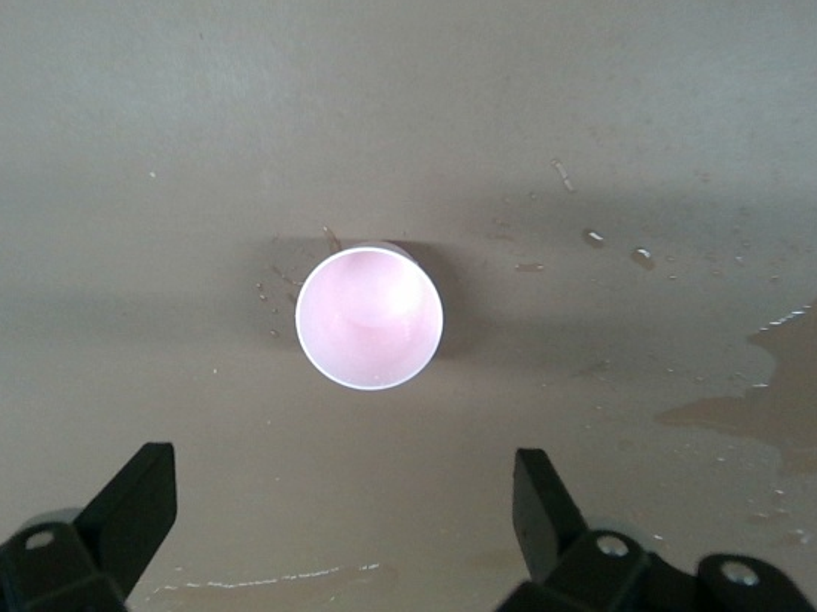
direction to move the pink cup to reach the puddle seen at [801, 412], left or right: right
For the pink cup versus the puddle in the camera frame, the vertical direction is up.
